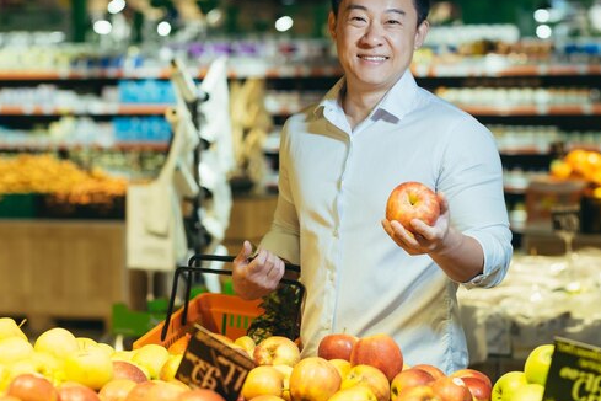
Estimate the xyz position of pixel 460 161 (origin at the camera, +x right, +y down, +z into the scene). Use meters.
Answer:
(0.36, -0.09, 2.59)

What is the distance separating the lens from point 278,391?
6.99ft

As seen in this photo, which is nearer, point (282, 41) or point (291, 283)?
point (291, 283)

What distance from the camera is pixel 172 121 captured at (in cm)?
602

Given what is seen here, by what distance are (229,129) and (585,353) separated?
15.2 ft

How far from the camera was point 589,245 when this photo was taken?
613cm

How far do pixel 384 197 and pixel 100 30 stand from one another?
1286cm

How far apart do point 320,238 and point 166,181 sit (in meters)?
3.48

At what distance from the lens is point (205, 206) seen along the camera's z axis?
619cm

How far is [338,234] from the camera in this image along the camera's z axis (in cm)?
270

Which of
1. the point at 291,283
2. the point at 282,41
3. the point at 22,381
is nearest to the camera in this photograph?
the point at 22,381

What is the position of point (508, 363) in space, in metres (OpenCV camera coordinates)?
(0.71, 0.56, 3.97)

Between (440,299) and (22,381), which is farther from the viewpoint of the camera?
(440,299)

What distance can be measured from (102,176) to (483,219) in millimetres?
6601

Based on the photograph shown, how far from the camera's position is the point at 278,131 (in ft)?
36.9

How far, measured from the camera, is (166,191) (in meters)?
6.13

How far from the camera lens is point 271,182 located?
10.9m

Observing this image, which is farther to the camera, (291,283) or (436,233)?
(291,283)

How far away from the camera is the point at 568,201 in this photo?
625 cm

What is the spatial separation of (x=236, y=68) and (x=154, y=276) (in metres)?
4.43

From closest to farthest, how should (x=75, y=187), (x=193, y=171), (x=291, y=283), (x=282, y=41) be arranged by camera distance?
(x=291, y=283)
(x=193, y=171)
(x=75, y=187)
(x=282, y=41)

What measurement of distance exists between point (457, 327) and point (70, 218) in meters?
5.85

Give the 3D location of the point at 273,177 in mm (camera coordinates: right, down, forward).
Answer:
(-254, -214, 10909)
